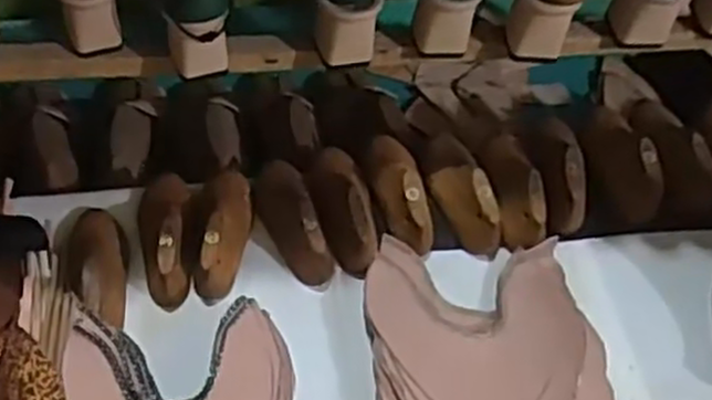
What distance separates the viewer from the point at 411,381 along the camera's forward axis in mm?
684

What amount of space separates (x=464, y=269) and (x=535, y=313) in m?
0.085

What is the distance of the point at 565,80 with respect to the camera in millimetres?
1149

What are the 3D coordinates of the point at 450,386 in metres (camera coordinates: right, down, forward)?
(0.073, 0.151, 0.680)

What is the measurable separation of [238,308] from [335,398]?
0.383 ft

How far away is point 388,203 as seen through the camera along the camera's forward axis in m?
0.786

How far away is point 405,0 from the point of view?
2.595 feet

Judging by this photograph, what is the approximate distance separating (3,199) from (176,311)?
0.203 metres

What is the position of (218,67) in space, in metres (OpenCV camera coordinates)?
(-0.125, -0.118, 0.732)

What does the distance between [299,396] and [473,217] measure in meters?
0.228

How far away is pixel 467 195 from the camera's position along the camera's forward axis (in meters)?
0.780

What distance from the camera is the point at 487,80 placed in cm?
110.8

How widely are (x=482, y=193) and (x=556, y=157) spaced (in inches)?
3.72

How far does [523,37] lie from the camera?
2.596 feet

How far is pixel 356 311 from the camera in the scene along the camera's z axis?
0.753m

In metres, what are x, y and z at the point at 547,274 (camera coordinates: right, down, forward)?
(0.168, 0.068, 0.780)

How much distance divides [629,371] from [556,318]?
0.271 ft

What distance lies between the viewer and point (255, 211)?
0.793 m

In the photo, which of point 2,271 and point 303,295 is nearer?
point 2,271
